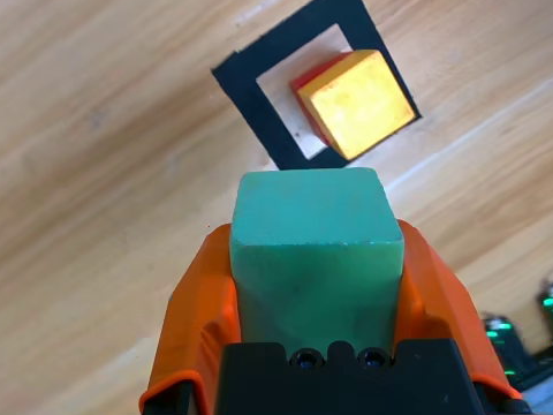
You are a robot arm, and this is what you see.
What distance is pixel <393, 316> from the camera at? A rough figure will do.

11 centimetres

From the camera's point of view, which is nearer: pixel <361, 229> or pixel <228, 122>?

Pixel <361, 229>

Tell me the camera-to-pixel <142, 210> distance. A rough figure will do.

31 centimetres

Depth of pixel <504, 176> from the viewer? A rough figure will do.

32 centimetres

